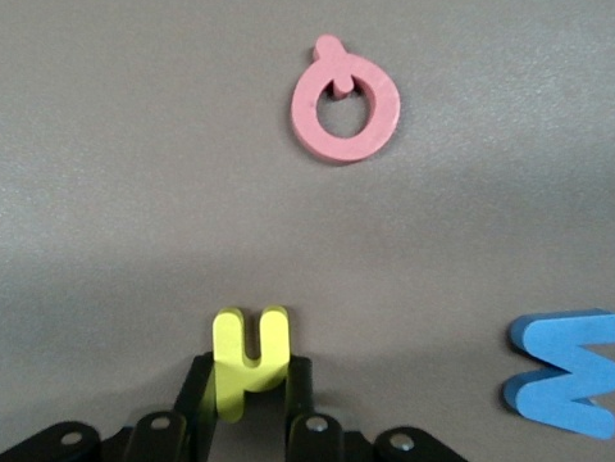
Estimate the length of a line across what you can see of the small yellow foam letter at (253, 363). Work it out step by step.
Actual span ≈ 2.2 cm
Edge pixels: (215, 365), (288, 362)
Span in the image = √((288 − 215)² + (365 − 362)²) = 73 px
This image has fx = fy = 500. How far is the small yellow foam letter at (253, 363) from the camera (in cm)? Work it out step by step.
Depth = focal length × actual span / span in the image = 500 × 2.2 / 73 = 15.1 cm
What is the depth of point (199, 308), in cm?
15.9
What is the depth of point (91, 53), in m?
0.158
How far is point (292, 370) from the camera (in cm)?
14.8
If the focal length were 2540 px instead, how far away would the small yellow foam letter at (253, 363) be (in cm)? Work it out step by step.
Depth = focal length × actual span / span in the image = 2540 × 2.2 / 73 = 76.5 cm
